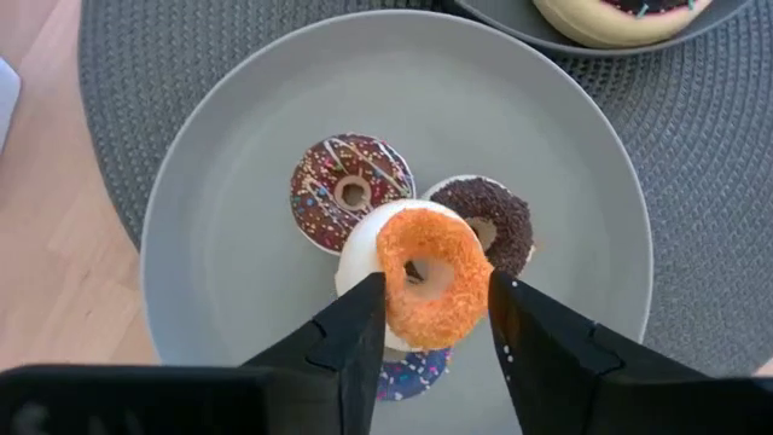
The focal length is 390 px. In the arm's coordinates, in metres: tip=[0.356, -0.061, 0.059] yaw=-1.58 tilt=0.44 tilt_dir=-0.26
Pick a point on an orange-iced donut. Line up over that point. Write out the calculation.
Orange-iced donut: at (431, 277)
Spot straight below the gripper: (424, 288)
Gap right in the image: about 0.003 m
Gap up in the image: about 0.003 m
Image right, in the arm's axes = (cos(yaw), sin(yaw)) = (cos(-1.58), sin(-1.58)) = (-0.009, -1.000)
Image up, in the arm's axes = (-sin(yaw), cos(yaw)) = (1.000, -0.009)
Move = gap right * image right + gap up * image up = 0.003 * (-0.009, -1.000) + 0.003 * (1.000, -0.009) = (0.003, -0.003) m
New position = tip + move = (0.356, -0.061) + (0.003, -0.003) = (0.359, -0.064) m
Distance to move = sqrt(0.003^2 + (-0.003)^2) = 0.004 m
Lined up before the move (within 0.02 m)? 0.004 < 0.02, so yes
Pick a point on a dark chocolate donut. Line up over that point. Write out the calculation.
Dark chocolate donut: at (494, 224)
Spot straight below the gripper: (424, 288)
Gap right in the image: about 0.034 m
Gap up in the image: about 0.020 m
Image right, in the arm's axes = (cos(yaw), sin(yaw)) = (cos(-1.58), sin(-1.58)) = (-0.009, -1.000)
Image up, in the arm's axes = (-sin(yaw), cos(yaw)) = (1.000, -0.009)
Move = gap right * image right + gap up * image up = 0.034 * (-0.009, -1.000) + 0.020 * (1.000, -0.009) = (0.020, -0.034) m
New position = tip + move = (0.356, -0.061) + (0.020, -0.034) = (0.376, -0.095) m
Distance to move = sqrt(0.020^2 + (-0.034)^2) = 0.039 m
Lined up before the move (within 0.02 m)? 0.039 >= 0.02, so no
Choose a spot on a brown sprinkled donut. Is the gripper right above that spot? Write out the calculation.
Brown sprinkled donut: at (350, 191)
Spot straight below the gripper: (424, 288)
Gap right in the image: about -0.020 m
Gap up in the image: about 0.033 m
Image right, in the arm's axes = (cos(yaw), sin(yaw)) = (cos(-1.58), sin(-1.58)) = (-0.009, -1.000)
Image up, in the arm's axes = (-sin(yaw), cos(yaw)) = (1.000, -0.009)
Move = gap right * image right + gap up * image up = -0.020 * (-0.009, -1.000) + 0.033 * (1.000, -0.009) = (0.033, 0.020) m
New position = tip + move = (0.356, -0.061) + (0.033, 0.020) = (0.389, -0.041) m
Distance to move = sqrt(0.033^2 + 0.020^2) = 0.039 m
Lined up (within 0.02 m)? 0.039 >= 0.02, so no
